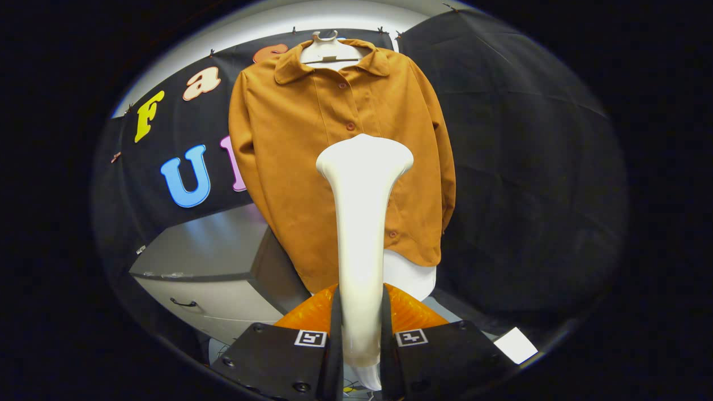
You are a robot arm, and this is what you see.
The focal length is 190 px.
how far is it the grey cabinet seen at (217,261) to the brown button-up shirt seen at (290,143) Best guess: 27.1 cm.
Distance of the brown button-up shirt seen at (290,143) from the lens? The camera is 30.8 cm from the brown button-up shirt seen at (290,143).
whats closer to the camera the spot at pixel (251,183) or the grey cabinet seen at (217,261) The grey cabinet seen at (217,261) is closer.
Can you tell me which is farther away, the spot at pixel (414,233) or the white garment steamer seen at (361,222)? That's the spot at pixel (414,233).
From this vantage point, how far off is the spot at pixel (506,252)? The camera is 57.1 cm from the spot at pixel (506,252).
